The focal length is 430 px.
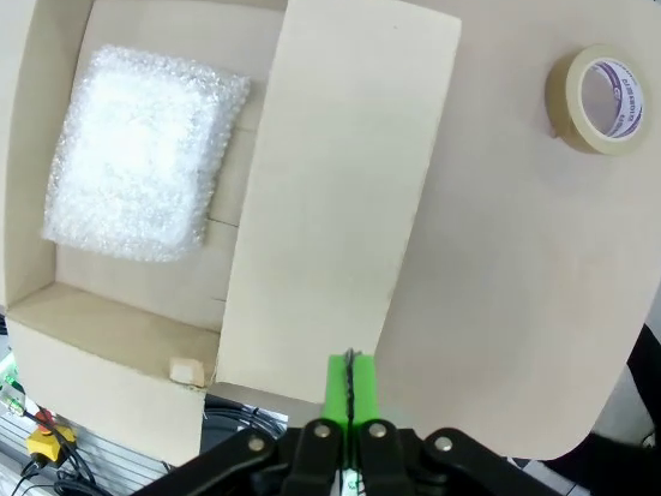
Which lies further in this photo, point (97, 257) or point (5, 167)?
point (97, 257)

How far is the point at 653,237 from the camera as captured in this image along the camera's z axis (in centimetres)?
40.1

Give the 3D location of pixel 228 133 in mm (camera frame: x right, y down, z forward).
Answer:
(-96, -108, 389)

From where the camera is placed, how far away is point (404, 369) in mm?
453

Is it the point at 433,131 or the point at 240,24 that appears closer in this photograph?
the point at 433,131

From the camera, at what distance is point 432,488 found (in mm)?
92

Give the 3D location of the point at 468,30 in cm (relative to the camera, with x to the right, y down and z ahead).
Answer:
(13.5, -21.3, 36.9)

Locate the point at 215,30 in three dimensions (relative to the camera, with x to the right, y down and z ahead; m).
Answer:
(-0.114, -0.218, 0.381)

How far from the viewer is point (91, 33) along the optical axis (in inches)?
15.13

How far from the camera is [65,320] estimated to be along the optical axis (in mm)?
388

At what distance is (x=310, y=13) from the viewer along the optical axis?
0.930ft

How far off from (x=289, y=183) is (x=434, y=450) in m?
0.249

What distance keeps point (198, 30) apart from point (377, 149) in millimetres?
236

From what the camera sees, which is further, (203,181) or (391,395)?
(391,395)

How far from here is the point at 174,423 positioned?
1.216 ft

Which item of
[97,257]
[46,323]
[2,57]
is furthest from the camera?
[97,257]

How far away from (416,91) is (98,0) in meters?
0.371

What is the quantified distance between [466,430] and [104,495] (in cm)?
70.7

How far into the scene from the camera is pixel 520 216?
408mm

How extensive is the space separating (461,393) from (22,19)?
0.610 metres

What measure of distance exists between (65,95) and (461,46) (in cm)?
42.2

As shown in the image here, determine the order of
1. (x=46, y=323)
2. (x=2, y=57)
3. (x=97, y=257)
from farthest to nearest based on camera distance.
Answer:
(x=97, y=257) > (x=46, y=323) > (x=2, y=57)

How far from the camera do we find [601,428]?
1.450m
